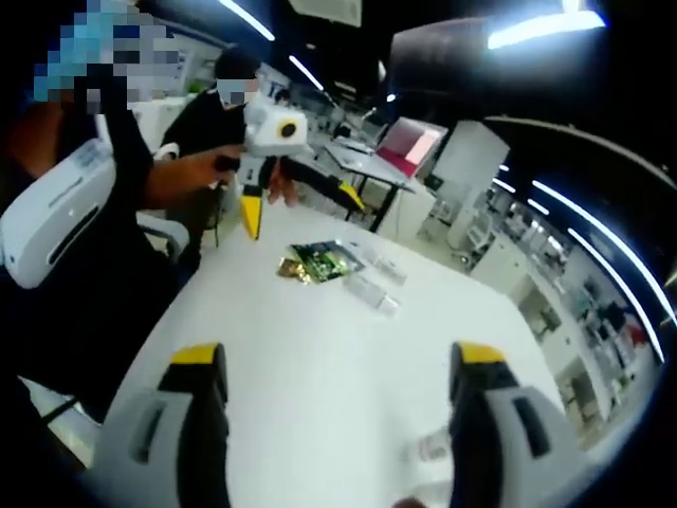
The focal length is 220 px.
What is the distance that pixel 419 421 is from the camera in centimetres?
25.1

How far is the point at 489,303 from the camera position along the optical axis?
2.245 feet

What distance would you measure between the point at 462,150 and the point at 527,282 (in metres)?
3.261

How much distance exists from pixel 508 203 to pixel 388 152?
535.2 centimetres

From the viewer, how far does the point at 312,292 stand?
0.404 meters

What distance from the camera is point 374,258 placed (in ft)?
1.971

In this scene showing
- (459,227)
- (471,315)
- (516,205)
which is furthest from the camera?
(516,205)

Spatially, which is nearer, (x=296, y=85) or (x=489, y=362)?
(x=489, y=362)

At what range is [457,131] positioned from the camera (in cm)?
393.2

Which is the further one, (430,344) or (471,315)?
(471,315)

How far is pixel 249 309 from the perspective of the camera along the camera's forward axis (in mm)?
316

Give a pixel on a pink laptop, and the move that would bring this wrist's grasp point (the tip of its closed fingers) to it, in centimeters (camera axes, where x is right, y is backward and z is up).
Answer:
(407,144), offset (26.2, -63.8, 46.8)

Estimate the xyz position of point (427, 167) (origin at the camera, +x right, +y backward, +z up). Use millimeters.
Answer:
(2112, -4646, 1936)

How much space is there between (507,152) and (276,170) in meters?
5.617

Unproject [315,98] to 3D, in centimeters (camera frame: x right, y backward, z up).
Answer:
(-57.9, -485.4, 399.6)

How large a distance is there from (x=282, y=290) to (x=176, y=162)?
303mm

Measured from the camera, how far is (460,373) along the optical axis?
7.4 cm

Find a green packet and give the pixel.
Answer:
[316, 264]

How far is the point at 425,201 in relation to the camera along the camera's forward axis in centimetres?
205.3
